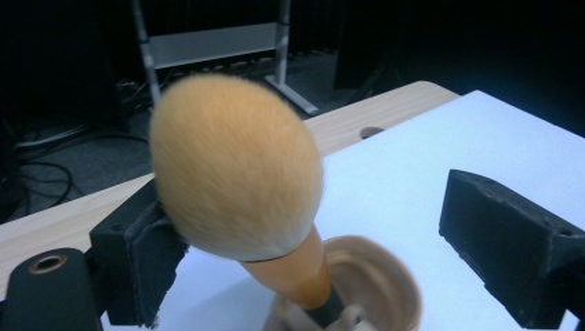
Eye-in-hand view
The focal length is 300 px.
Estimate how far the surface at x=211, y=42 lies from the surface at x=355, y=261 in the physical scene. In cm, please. 162.5 cm
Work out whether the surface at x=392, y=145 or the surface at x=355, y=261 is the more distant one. The surface at x=392, y=145
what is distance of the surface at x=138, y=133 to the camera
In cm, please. 148.6 cm
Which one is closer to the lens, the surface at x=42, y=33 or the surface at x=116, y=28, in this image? The surface at x=42, y=33
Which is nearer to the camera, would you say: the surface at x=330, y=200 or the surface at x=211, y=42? The surface at x=330, y=200
